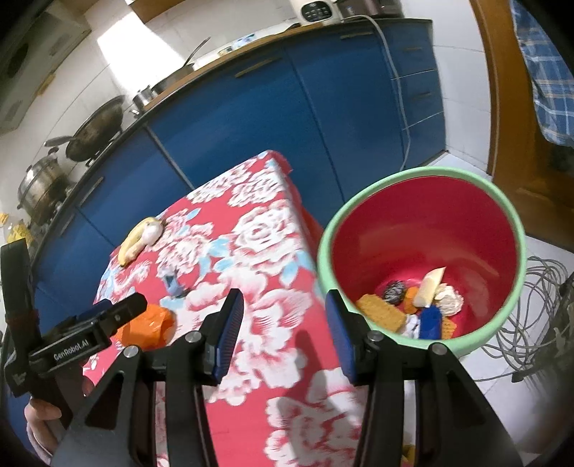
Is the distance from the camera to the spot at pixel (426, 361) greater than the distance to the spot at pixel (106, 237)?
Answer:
No
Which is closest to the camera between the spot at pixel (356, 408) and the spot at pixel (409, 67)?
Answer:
Out of the spot at pixel (356, 408) and the spot at pixel (409, 67), closest to the camera is the spot at pixel (356, 408).
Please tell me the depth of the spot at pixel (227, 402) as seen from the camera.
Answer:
The spot at pixel (227, 402) appears at a camera distance of 150 mm.
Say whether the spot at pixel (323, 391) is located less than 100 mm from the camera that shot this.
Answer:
No
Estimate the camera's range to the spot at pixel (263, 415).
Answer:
The distance from the camera to the spot at pixel (263, 415) is 133 mm.
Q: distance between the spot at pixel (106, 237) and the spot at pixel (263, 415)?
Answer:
A string stretched from the spot at pixel (106, 237) to the spot at pixel (263, 415) would measure 796 mm.
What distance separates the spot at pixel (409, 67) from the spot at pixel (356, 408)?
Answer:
Measured point to point, the spot at pixel (409, 67) and the spot at pixel (356, 408) are 1079 mm apart.
